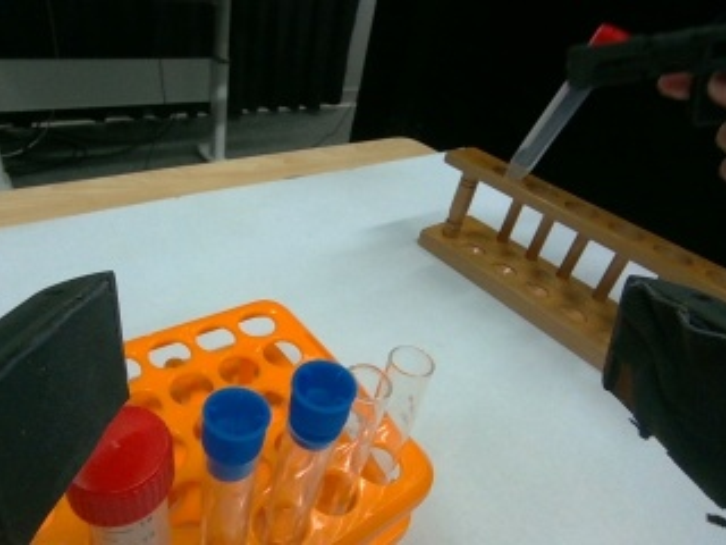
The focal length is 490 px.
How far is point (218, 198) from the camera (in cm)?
43.9
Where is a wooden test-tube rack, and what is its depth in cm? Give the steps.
Pixel: (570, 307)
Endpoints: (572, 347), (631, 225)
Span in pixels = sqrt((631 - 572)**2 + (347 - 225)**2) = 136 px
True span ~ 9.0 cm
Depth = focal length * true span / span in pixels = 490 * 9.0 / 136 = 32.4 cm
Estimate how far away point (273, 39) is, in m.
2.235
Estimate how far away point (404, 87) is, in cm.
139.1
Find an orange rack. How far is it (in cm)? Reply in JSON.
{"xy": [241, 346], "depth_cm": 22.9}
